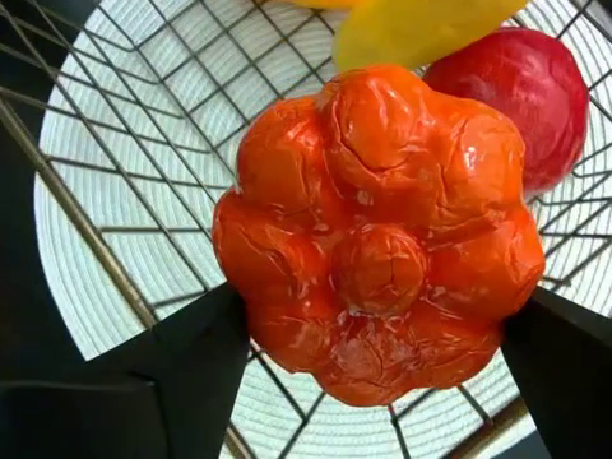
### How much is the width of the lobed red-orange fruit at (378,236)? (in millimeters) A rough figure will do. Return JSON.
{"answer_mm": 63}

